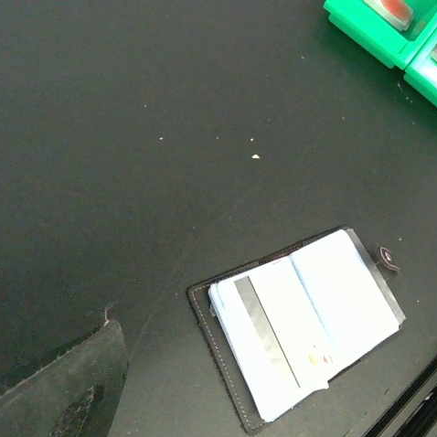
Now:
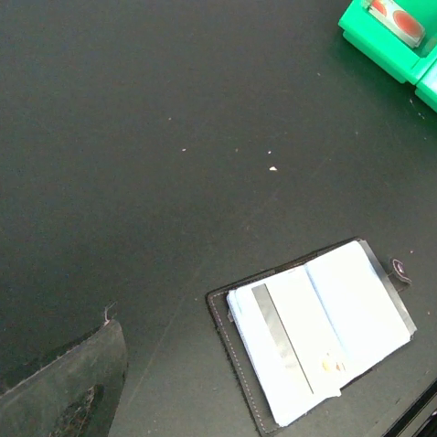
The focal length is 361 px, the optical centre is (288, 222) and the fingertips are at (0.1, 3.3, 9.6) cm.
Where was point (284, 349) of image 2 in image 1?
[269, 343]
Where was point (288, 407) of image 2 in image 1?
[274, 401]
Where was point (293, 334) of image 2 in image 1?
[278, 327]
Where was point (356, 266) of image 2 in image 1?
[342, 255]
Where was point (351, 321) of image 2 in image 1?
[338, 312]
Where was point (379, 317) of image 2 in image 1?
[367, 307]
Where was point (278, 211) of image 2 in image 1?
[261, 201]
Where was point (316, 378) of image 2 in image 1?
[303, 371]
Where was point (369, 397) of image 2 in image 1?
[358, 388]
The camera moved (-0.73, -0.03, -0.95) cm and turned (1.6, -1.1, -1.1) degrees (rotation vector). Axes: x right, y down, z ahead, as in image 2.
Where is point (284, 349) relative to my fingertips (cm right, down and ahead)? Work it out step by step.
Match in image 1: (269, 343)
Lens distortion: small
Without the rotation = (269, 343) rotated by (-1.6, 1.1, 1.1) degrees = (273, 354)
Shift in x = 273 − 284 = -11 px
Pixels from centre = 273 − 288 = -15 px
Depth = (focal length × move right − pixels from centre × move ahead) / shift = (361 × (-0.73) − (-15) × (-0.95)) / (-11) = (-263.53 − 14.25) / (-11) = -277.78 / (-11) = 25.3 cm
Right of the camera = (x − centre x) × depth / focal length = (284 − 288) × 25.3 / 361 = -0.3 cm
Down from the camera = (y − centre y) × depth / focal length = (349 − 222) × 25.3 / 361 = 8.9 cm
Offset = (right, down, depth) − fingertips = (-0.3, 8.9, 25.3) − (0.1, 3.3, 9.6) = (-0.4, 5.6, 15.7) cm
Would the fingertips close on that exact spot? no
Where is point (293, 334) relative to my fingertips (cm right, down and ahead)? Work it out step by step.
Match in image 1: (278, 327)
Lens distortion: small
Without the rotation = (278, 327) rotated by (-1.6, 1.1, 1.1) degrees = (283, 338)
Shift in x = 283 − 293 = -10 px
Pixels from centre = 283 − 288 = -5 px
Depth = (focal length × move right − pixels from centre × move ahead) / shift = (361 × (-0.73) − (-5) × (-0.95)) / (-10) = (-263.53 − 4.75) / (-10) = -268.28 / (-10) = 26.8 cm
Right of the camera = (x − centre x) × depth / focal length = (293 − 288) × 26.8 / 361 = 0.4 cm
Down from the camera = (y − centre y) × depth / focal length = (334 − 222) × 26.8 / 361 = 8.3 cm
Offset = (right, down, depth) − fingertips = (0.4, 8.3, 26.8) − (0.1, 3.3, 9.6) = (0.3, 5.0, 17.2) cm
Would the fingertips close on that exact spot? no
